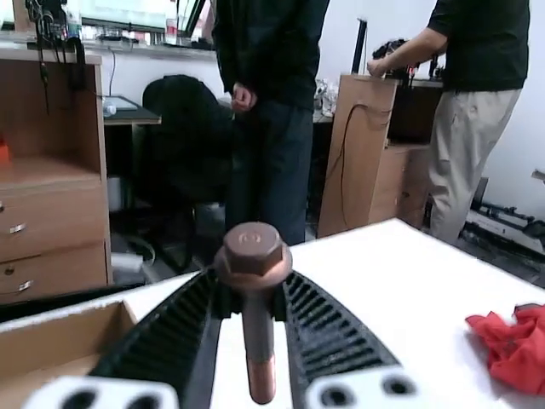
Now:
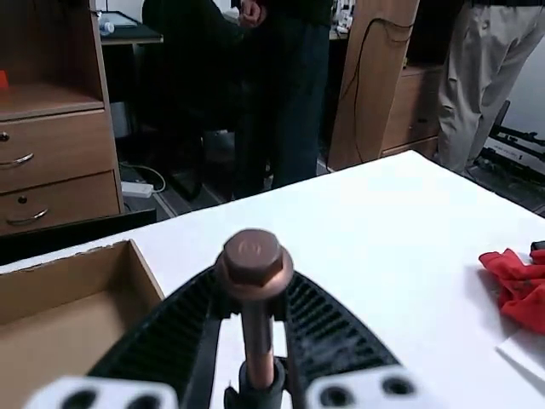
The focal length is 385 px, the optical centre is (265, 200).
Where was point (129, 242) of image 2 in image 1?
[122, 303]
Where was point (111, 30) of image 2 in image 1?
[113, 112]
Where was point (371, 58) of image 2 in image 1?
[354, 138]
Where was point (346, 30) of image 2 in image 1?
[331, 114]
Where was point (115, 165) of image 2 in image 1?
[107, 237]
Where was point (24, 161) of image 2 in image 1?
[16, 232]
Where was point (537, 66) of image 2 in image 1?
[510, 146]
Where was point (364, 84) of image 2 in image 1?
[348, 162]
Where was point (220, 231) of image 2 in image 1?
hidden
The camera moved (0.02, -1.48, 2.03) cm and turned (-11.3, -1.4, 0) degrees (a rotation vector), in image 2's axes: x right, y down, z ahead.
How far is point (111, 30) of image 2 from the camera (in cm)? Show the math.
Same point in image 1: (113, 112)
Lens distortion: small
With the camera's turn undone = (113, 112) rotated by (11.3, 1.4, 0) degrees = (114, 28)
Disparity in x = 114 - 111 = 3 px, too small to triangulate
Estimated depth ~ 111.4 cm
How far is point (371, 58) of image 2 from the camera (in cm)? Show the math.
Same point in image 1: (354, 138)
Lens distortion: small
With the camera's turn undone = (354, 138) rotated by (11.3, 1.4, 0) degrees = (369, 56)
Disparity in x = 369 - 371 = -2 px, too small to triangulate
Estimated depth ~ 139.8 cm
